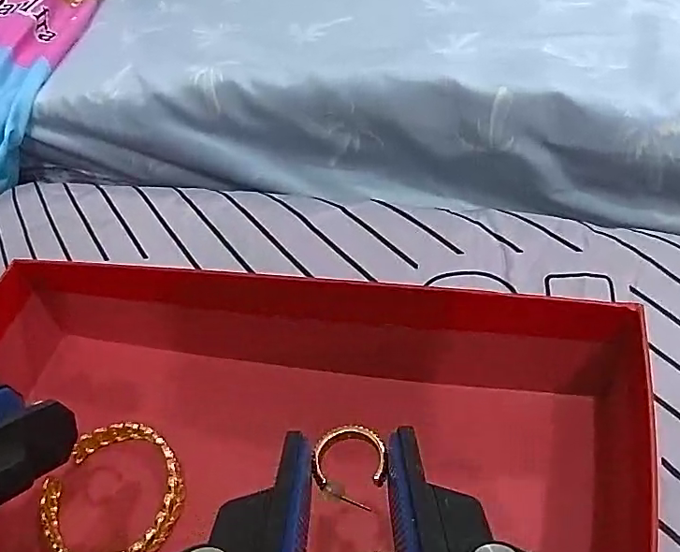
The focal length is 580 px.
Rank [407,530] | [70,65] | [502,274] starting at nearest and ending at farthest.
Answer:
[407,530] → [502,274] → [70,65]

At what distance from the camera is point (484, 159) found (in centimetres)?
30.4

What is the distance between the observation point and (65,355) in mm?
238

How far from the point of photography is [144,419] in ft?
0.684

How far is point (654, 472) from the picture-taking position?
11.6 centimetres

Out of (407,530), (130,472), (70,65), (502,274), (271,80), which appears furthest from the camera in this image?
(70,65)

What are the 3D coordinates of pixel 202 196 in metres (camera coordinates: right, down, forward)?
(-0.076, -0.045, 0.313)

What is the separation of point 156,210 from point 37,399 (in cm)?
12.8

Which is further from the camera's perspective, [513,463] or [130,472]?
[130,472]

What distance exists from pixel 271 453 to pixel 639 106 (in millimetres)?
240

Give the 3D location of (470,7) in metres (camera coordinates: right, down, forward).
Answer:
(0.088, -0.186, 0.363)

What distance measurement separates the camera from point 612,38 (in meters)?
0.309

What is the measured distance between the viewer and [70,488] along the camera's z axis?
0.191 metres

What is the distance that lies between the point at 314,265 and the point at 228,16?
26.8 centimetres

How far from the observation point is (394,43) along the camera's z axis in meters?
0.334

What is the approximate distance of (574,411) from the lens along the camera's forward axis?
18.0 centimetres

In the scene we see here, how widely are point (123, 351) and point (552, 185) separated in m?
0.229

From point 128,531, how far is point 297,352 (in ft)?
0.292

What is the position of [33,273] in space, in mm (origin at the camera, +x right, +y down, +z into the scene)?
(-128, -2, 219)

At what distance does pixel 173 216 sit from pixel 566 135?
0.694 ft

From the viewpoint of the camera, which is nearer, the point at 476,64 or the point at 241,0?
the point at 476,64

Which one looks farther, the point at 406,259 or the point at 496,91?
the point at 496,91

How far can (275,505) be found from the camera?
92 millimetres
